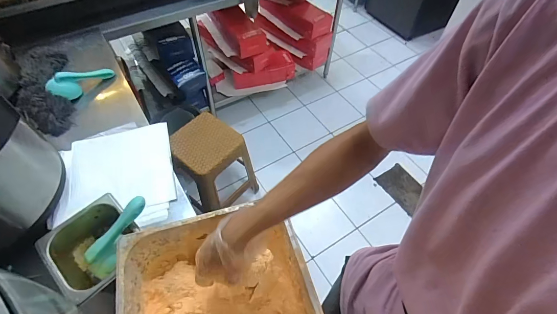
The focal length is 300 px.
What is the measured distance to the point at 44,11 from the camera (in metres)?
1.209

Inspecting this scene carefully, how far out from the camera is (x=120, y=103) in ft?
3.488

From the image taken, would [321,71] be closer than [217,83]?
No

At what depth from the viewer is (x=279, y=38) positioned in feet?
6.813

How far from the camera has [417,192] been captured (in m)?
1.828

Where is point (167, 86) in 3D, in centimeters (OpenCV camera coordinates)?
(-66.2, -42.4, 177.3)

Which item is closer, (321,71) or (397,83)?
(397,83)

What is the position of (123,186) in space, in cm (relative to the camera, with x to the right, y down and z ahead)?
(-44.7, 8.5, 85.4)

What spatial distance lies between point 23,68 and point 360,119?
1.883 m

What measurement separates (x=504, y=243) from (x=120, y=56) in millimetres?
2306

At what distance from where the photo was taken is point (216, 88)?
210.2cm

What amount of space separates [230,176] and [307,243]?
611mm

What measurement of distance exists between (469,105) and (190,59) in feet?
5.412

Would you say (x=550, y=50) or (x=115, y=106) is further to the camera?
(x=115, y=106)

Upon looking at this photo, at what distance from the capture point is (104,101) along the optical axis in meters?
1.035

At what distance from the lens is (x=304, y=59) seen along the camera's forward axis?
2.123 meters

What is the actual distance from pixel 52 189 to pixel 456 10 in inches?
104.22

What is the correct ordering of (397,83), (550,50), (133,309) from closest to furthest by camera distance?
(550,50), (397,83), (133,309)

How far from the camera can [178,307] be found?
0.553 m

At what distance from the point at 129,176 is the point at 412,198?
1.580 metres

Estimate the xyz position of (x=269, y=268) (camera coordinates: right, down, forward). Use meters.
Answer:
(-0.017, 0.200, 0.533)

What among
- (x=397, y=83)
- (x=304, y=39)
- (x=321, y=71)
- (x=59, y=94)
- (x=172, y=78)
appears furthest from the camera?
(x=321, y=71)

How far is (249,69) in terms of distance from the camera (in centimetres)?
200.2
